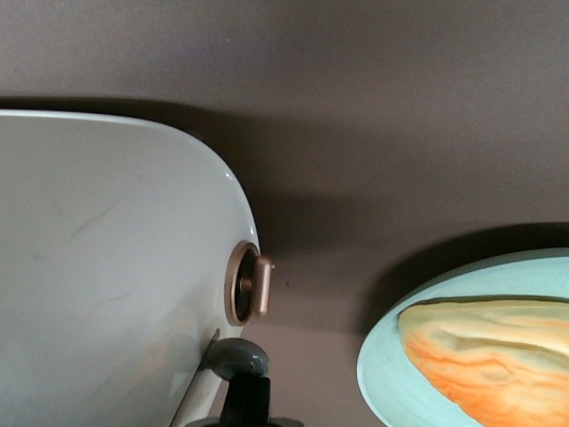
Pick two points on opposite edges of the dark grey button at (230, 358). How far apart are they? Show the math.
True size ≈ 2.4 cm
Endpoints: (206, 350), (266, 370)
Apparent size = √((266 - 206)² + (370 - 350)²) = 63 px
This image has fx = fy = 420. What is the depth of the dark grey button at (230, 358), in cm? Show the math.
Depth = focal length · true size / apparent size = 420 · 2.4 / 63 = 16.0 cm
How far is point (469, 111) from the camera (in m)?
0.160
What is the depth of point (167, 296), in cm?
13.9
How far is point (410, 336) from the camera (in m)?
0.215
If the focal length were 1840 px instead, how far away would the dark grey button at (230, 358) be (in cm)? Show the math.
Depth = focal length · true size / apparent size = 1840 · 2.4 / 63 = 70.1 cm
